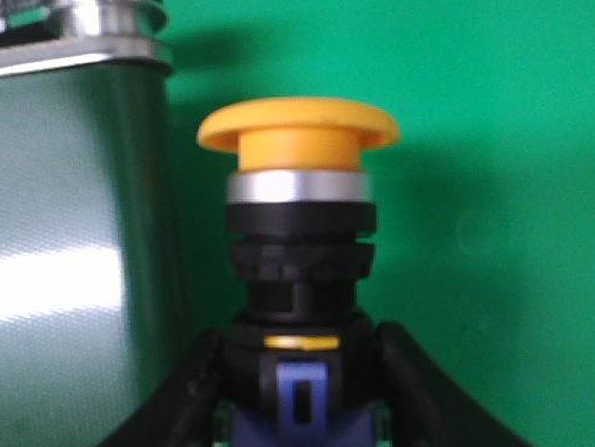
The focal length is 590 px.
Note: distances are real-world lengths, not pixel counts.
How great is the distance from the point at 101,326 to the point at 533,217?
139 millimetres

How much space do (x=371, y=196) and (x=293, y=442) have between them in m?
0.044

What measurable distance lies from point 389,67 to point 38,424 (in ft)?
0.479

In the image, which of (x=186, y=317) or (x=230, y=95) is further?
(x=230, y=95)

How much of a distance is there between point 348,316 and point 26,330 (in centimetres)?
7.2

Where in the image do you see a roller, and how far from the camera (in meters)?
(101, 12), 0.131 meters

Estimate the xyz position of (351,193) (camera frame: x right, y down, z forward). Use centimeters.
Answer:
(0.9, -0.5, 10.1)

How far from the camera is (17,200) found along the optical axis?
0.129 metres

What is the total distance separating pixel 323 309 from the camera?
0.099 m

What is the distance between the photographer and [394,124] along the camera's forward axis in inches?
4.23

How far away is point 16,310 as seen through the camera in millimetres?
128

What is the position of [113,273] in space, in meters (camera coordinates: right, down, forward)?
(-0.040, 0.011, 0.128)

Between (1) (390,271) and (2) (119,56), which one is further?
(1) (390,271)

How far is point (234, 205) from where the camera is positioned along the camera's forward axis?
104 mm

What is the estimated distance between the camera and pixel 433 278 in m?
0.194

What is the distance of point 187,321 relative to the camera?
140mm

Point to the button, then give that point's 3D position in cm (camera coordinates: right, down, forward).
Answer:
(301, 250), at (0.1, 0.5, 9.7)

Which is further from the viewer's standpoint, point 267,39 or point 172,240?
point 267,39

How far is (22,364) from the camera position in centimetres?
12.7
